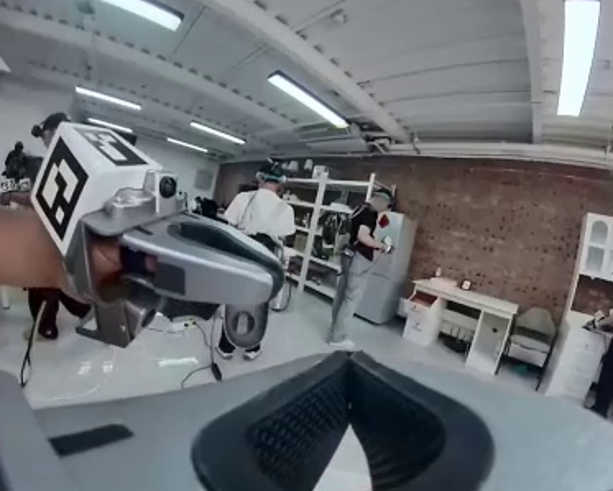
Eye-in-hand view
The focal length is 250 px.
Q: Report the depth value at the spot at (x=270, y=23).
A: Around 1.79 m.
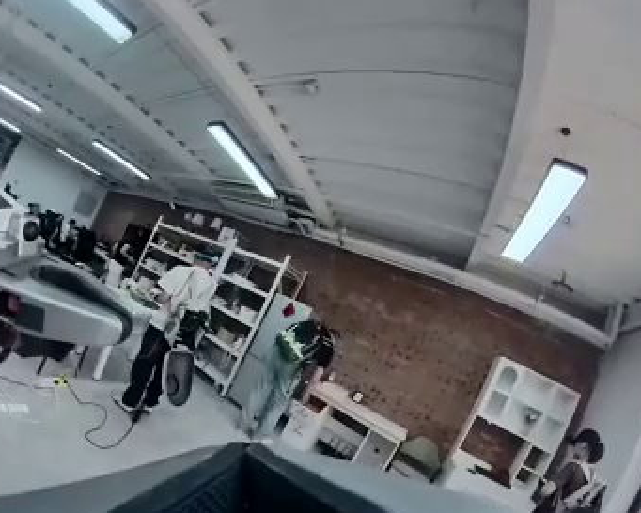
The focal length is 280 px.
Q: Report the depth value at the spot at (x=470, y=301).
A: Around 3.38 m.
